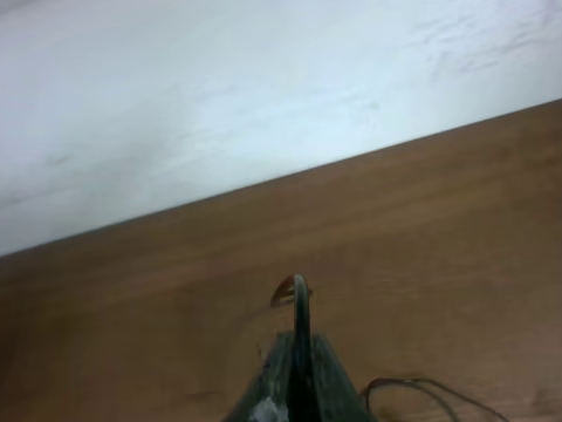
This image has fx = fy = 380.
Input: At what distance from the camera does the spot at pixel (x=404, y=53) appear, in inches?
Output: 18.7 in
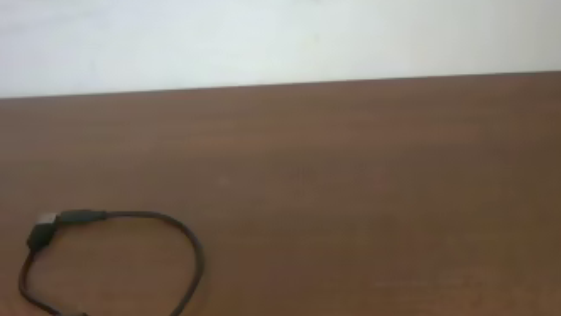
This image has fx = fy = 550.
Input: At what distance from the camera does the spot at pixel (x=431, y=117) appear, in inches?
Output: 20.3 in
